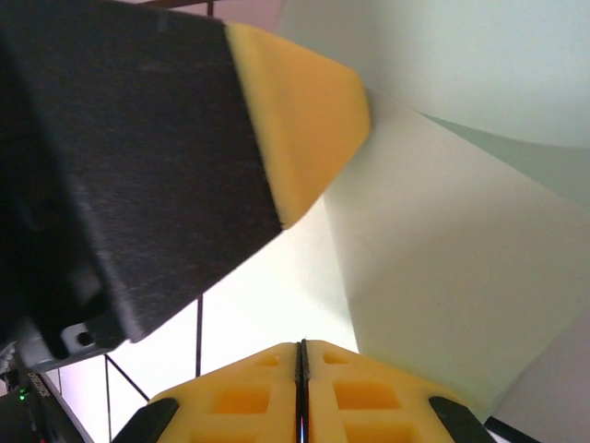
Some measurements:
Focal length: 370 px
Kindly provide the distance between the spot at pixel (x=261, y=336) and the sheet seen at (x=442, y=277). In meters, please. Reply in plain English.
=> I'd say 0.073 meters.
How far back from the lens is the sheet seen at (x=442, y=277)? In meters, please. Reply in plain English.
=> 0.088 meters from the camera.
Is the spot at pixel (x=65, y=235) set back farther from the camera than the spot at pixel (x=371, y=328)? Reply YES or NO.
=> NO
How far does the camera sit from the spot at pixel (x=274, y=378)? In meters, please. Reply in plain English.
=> Maybe 0.070 meters.
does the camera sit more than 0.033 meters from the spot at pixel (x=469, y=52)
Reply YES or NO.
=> YES
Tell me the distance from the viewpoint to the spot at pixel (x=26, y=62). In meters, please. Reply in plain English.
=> Approximately 0.050 meters.
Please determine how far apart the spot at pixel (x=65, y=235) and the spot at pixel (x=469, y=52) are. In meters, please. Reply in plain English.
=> My estimate is 0.090 meters.
